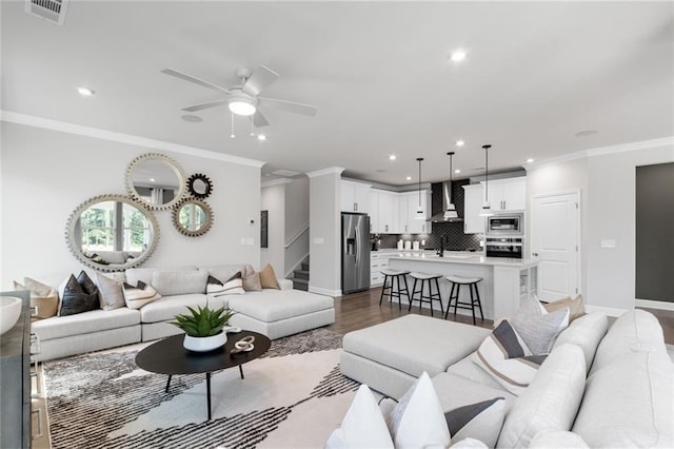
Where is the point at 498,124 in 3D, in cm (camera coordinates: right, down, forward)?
(201, -124, 394)

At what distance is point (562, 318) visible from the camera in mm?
1859

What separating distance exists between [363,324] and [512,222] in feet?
13.5

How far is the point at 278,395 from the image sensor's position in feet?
8.25

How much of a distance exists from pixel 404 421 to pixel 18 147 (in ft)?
16.4

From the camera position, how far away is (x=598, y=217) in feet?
16.4

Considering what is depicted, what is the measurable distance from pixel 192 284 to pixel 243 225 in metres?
1.55

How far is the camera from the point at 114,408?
2328mm

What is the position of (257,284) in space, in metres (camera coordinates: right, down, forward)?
(-1.20, 0.89, 4.77)

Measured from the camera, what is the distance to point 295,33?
7.14 ft

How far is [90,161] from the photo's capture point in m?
4.17

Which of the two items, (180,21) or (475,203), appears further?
(475,203)

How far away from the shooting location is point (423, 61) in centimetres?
251

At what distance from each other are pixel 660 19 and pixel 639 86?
45.6 inches

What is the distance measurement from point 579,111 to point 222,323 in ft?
13.8

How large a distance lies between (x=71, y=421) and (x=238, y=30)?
2899mm

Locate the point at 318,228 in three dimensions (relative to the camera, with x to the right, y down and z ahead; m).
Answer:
(-0.40, 0.08, 6.87)

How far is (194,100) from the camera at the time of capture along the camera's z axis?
328 cm

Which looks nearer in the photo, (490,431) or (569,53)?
(490,431)

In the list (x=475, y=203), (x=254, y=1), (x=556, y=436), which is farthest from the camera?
(x=475, y=203)

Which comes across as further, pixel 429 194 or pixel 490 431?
pixel 429 194

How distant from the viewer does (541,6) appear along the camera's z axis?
190cm

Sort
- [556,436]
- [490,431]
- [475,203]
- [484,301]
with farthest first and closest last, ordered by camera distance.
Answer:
[475,203], [484,301], [490,431], [556,436]
